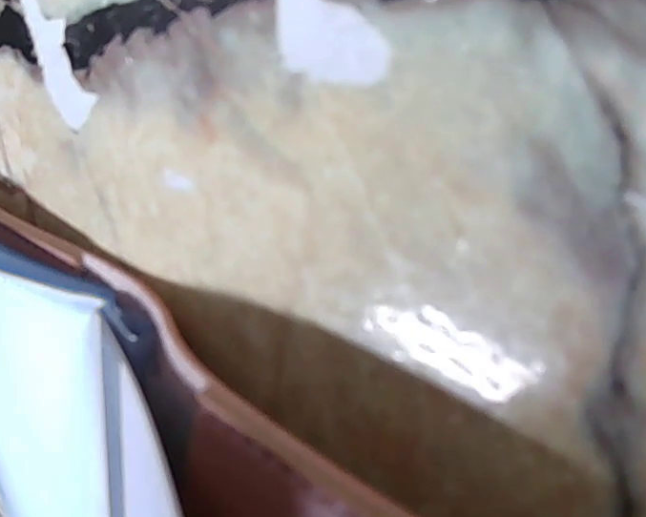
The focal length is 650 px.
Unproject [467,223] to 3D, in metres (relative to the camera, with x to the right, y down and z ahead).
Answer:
(0.014, -0.003, 0.058)

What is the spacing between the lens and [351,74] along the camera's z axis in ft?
0.205

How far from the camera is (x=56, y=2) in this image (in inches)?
3.66

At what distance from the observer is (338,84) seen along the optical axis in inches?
2.51

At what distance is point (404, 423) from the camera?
0.225ft

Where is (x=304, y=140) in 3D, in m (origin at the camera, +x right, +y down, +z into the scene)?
(-0.002, -0.013, 0.069)

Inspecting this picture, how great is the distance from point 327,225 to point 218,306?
0.92 inches

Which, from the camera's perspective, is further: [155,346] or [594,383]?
[155,346]

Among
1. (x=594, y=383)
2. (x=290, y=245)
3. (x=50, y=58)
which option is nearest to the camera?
(x=594, y=383)

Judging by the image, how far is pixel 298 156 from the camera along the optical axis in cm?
7.0

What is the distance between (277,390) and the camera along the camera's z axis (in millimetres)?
81

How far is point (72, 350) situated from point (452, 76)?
0.076 metres

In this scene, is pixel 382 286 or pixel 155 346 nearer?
pixel 382 286

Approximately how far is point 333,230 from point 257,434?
2.8 cm

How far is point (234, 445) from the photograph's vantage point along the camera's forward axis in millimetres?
80

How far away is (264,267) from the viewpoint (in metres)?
0.078

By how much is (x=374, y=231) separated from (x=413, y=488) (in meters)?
0.029

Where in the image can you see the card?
[151,510]
